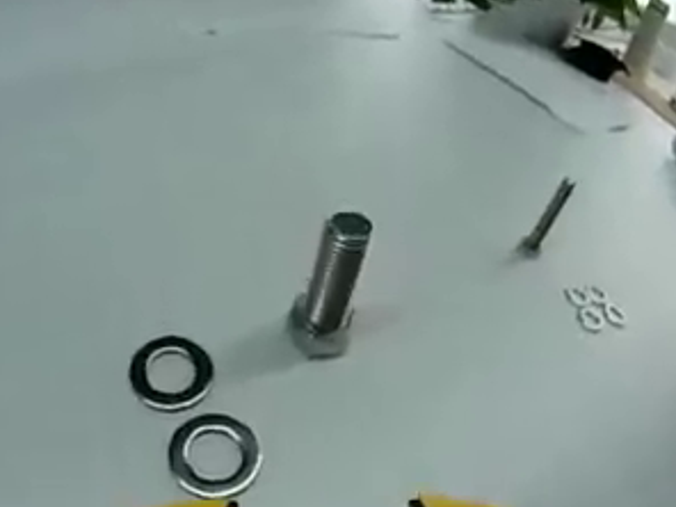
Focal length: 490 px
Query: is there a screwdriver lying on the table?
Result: no, i don't see a screwdriver on the table.
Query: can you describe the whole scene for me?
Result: a pale table holds a thick metal bolt standing on its head, with two large rings to its lower left. off to the right there's a thinner bolt standing up and a small cluster of little rings. some greenery and other blurry items show at the top right, and bits of yellow poke in at the bottom edge.
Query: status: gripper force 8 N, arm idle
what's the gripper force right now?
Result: 8 N
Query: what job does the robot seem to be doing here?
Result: it looks like it's handling or assembling some small metal hardware laid out on a table.
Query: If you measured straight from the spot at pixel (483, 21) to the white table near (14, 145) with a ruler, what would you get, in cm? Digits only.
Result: 80.9
